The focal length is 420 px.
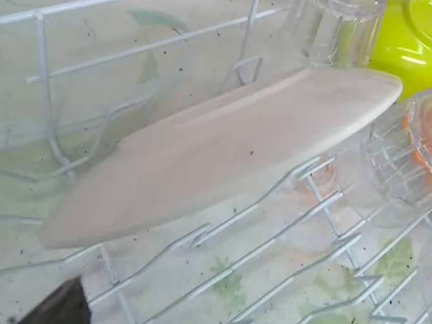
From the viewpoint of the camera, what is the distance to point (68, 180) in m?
0.317

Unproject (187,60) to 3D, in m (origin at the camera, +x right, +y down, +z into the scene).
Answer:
(-0.023, -0.083, 0.365)

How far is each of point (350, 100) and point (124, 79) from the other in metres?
0.222

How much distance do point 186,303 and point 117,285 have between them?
0.148 ft

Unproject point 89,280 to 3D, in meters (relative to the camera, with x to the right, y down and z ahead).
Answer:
(-0.074, 0.064, 0.304)

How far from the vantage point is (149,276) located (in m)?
0.311

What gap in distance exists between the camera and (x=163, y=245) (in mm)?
318

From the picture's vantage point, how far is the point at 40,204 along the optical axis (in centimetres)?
30.9

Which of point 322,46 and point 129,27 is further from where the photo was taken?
point 129,27

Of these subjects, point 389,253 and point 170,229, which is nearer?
point 170,229

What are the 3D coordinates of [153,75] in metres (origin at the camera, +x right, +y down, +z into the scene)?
(-0.049, -0.068, 0.353)

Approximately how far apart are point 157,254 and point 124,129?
0.286ft

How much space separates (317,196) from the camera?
354mm

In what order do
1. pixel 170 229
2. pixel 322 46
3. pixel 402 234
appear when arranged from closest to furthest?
1. pixel 322 46
2. pixel 170 229
3. pixel 402 234

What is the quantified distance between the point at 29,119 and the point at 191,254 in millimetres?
142

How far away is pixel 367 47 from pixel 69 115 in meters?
0.221

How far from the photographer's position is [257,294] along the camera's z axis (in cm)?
32.3

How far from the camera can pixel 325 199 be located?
1.161 feet

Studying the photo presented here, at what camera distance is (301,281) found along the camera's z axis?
0.332 m

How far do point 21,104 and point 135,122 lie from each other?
0.075 metres

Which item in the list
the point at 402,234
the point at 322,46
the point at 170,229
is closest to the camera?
the point at 322,46

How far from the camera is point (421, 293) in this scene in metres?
0.352

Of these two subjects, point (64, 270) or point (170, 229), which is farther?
point (170, 229)
